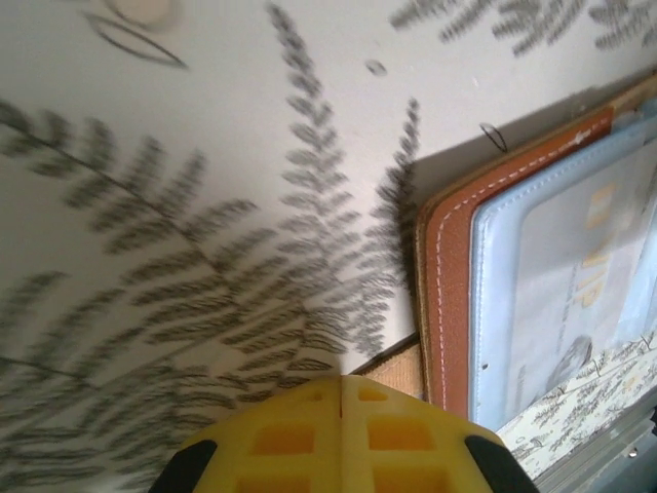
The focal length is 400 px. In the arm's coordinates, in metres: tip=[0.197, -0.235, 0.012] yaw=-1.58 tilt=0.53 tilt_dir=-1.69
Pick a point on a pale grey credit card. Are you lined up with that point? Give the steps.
Pale grey credit card: at (575, 298)
Spot straight below the gripper: (336, 389)
Offset right in the picture ≈ 0.081 m
Offset up in the picture ≈ 0.001 m
Picture right, in the arm's axes = (cos(yaw), sin(yaw)) = (cos(-1.58), sin(-1.58)) = (-0.009, -1.000)
Picture up, in the arm's axes = (-sin(yaw), cos(yaw)) = (1.000, -0.009)
Move = offset right × picture right + offset up × picture up = 0.081 × (-0.009, -1.000) + 0.001 × (1.000, -0.009) = (0.000, -0.081) m
New position = tip + move = (0.197, -0.235) + (0.000, -0.081) = (0.197, -0.316) m
Distance to move = √(0.000² + (-0.081)²) = 0.081 m
Lined up (within 0.02 m)? 0.081 ≥ 0.02, so no
